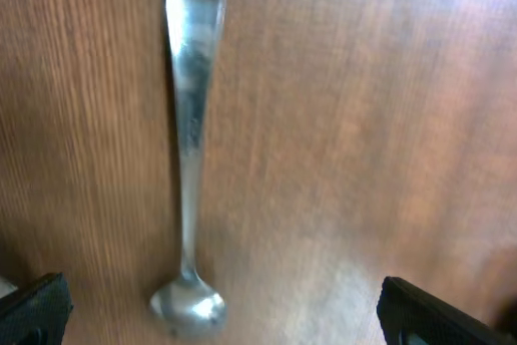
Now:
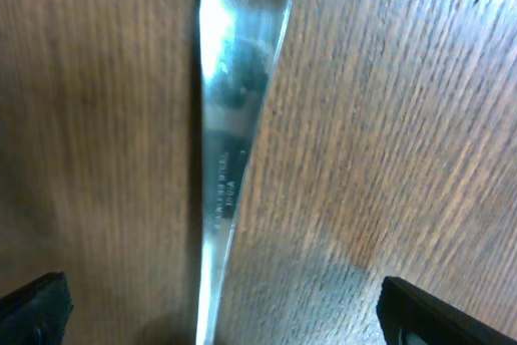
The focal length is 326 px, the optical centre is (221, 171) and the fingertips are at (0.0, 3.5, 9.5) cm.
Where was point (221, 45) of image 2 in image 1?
[182, 28]
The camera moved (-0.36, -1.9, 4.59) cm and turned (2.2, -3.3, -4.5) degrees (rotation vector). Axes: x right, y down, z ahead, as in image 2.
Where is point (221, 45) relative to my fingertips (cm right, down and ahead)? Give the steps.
Same point in image 1: (182, 28)
Lens distortion: small
With the camera's turn undone = (182, 28) rotated by (-2.2, 3.3, 4.5) degrees = (212, 41)
Parallax in x = 212 − 221 = -9 px, too small to triangulate
Depth ≈ 7.7 cm
Right of the camera = (x − centre x) × depth ÷ focal length = (221 − 221) × 7.7 ÷ 326 = 0.0 cm
Down from the camera = (y − centre y) × depth ÷ focal length = (45 − 171) × 7.7 ÷ 326 = -3.0 cm
Offset = (right, down, depth) − fingertips = (0.0, -3.0, 7.7) − (0.0, 3.5, 9.5) = (0.0, -6.5, -1.8) cm
Between the fingers? no
